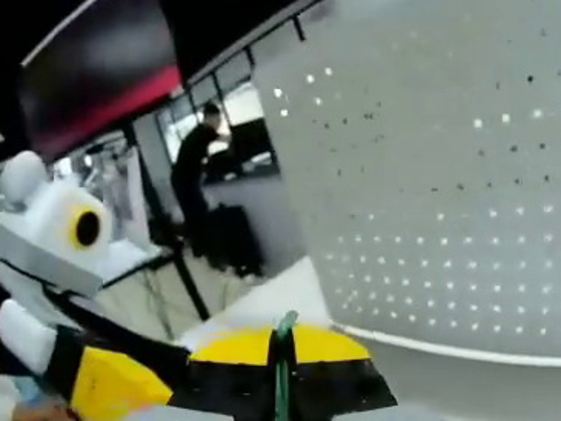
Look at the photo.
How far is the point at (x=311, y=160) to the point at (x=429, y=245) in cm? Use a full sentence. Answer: The point at (x=311, y=160) and the point at (x=429, y=245) are 15.8 centimeters apart.
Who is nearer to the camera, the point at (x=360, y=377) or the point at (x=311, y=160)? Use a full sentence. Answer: Of the two, the point at (x=360, y=377) and the point at (x=311, y=160), the one nearest the camera is the point at (x=360, y=377).
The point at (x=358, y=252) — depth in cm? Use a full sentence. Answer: In this image, the depth of the point at (x=358, y=252) is roughly 36.4 centimeters.
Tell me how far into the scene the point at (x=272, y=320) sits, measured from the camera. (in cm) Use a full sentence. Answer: The distance between the lens and the point at (x=272, y=320) is 53.1 centimeters.
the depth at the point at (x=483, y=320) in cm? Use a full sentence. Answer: The point at (x=483, y=320) appears at a camera distance of 27.5 centimeters.
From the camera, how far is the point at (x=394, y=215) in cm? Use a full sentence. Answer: From the look of it, the point at (x=394, y=215) is 31.0 centimeters from the camera.
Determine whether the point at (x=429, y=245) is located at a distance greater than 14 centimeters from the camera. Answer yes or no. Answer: yes
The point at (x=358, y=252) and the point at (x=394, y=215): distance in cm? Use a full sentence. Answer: Between the point at (x=358, y=252) and the point at (x=394, y=215), the distance is 7.3 centimeters.
